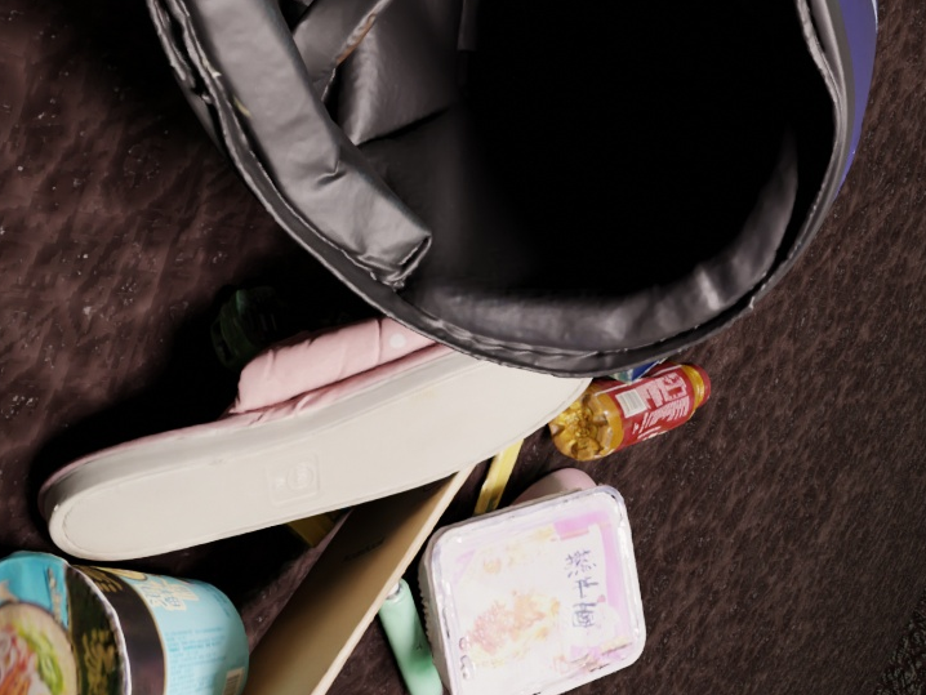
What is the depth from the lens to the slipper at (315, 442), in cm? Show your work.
Edges: (54, 543), (586, 379)
Actual size across the view ≈ 26.7 cm
Size in pixels = √((586 − 54)² + (543 − 379)²) = 557 px
Focal length ≈ 1180 px
Distance from the camera = focal length × actual size ÷ size in pixels = 1180 × 26.7 ÷ 557 = 56.6 cm
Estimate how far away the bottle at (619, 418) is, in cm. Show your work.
Edges: (551, 439), (709, 377)
Actual size across the view ≈ 13.3 cm
Size in pixels = √((709 − 551)² + (439 − 377)²) = 170 px
Distance from the camera = focal length × actual size ÷ size in pixels = 1180 × 13.3 ÷ 170 = 92.3 cm
